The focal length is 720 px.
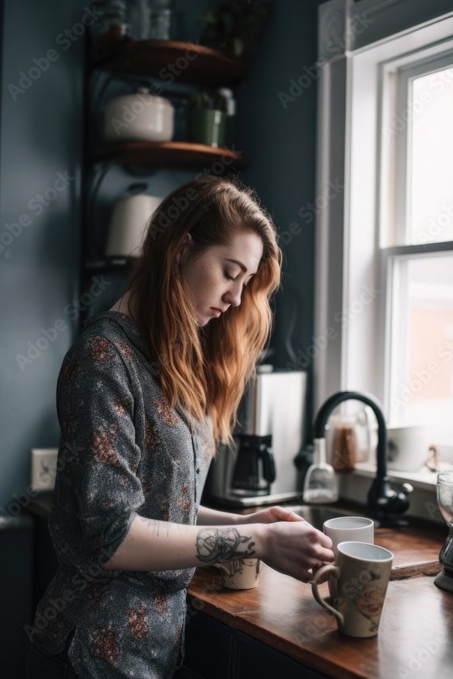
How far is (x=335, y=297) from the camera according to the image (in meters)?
2.12

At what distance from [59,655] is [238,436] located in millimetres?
924

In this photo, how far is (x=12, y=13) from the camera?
2232 millimetres

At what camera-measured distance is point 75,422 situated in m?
1.10

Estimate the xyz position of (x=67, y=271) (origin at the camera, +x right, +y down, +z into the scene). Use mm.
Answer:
(-520, -223, 2353)

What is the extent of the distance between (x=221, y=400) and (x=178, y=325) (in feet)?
0.88

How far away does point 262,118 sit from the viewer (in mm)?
2450

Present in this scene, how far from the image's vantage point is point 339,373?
6.89 feet

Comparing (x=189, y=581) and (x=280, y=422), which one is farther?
(x=280, y=422)

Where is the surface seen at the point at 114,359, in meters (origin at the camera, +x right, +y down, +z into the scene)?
(-0.18, 0.03, 1.14)

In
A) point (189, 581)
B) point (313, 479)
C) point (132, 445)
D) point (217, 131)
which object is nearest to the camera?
point (132, 445)

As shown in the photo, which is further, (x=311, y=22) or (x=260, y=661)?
(x=311, y=22)

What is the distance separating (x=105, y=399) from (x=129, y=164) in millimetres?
1514

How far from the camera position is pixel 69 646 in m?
1.16

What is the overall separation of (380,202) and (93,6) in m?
1.12

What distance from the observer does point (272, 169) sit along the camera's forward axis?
2.41 m

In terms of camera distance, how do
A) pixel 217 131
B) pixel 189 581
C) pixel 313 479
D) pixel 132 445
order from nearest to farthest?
pixel 132 445, pixel 189 581, pixel 313 479, pixel 217 131

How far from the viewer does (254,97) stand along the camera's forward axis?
249cm

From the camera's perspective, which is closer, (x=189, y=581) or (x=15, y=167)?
(x=189, y=581)

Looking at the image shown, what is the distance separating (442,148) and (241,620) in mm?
1420

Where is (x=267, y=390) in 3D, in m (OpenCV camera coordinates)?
(0.12, 0.15, 2.06)

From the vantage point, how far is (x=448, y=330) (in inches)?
81.3

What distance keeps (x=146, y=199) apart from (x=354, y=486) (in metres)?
1.11
